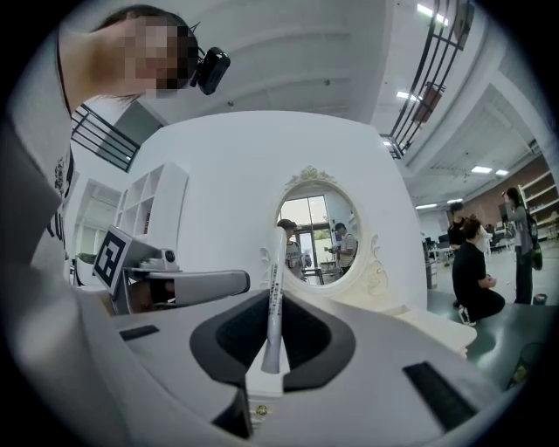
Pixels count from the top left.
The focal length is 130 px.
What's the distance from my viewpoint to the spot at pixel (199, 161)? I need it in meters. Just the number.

1.046

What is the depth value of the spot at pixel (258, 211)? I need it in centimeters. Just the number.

77.9

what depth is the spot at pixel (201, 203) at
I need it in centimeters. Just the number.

90.4

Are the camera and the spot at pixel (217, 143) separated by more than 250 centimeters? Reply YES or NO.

NO

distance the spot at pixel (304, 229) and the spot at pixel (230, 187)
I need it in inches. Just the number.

23.0

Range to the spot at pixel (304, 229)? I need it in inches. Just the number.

27.8

